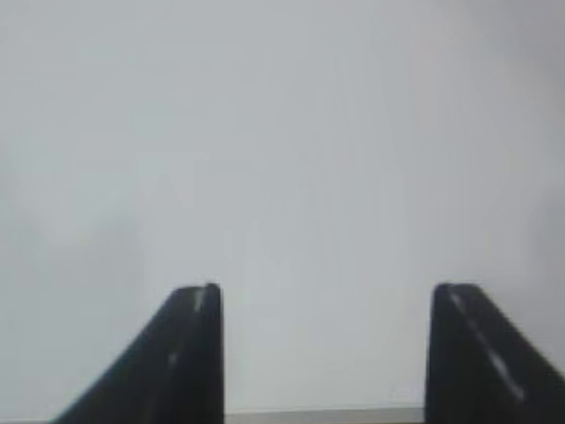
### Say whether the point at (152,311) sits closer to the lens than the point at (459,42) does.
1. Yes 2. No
1. Yes

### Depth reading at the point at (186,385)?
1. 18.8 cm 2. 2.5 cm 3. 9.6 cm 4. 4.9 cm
3. 9.6 cm

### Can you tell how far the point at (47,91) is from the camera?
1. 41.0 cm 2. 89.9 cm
1. 41.0 cm

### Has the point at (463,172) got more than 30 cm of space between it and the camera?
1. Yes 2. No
1. Yes

